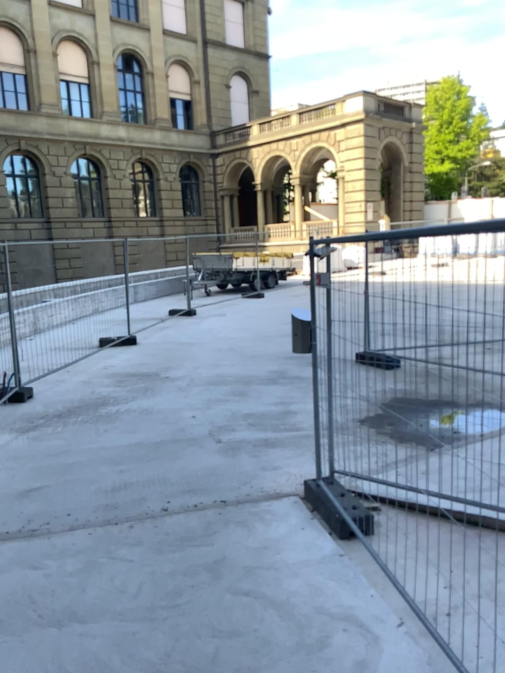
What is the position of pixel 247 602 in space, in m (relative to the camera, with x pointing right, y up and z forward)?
(-0.02, -1.37, 2.78)

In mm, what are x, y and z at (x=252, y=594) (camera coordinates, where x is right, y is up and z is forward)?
(6, -1365, 2850)

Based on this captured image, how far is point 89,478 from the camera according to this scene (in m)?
4.77

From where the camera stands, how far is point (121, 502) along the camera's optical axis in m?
4.24

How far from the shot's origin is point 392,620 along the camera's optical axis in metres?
2.54

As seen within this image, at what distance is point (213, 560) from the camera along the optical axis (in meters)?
3.25

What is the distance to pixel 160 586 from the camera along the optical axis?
2988 mm

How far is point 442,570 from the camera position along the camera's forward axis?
324 cm

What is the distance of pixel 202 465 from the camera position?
16.4 ft

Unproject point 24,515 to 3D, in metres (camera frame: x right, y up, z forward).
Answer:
(-1.67, -1.37, 4.06)

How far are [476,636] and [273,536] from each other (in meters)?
1.29

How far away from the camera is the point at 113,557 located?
11.0 feet

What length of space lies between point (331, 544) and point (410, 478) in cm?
125

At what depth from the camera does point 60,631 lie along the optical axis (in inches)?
104
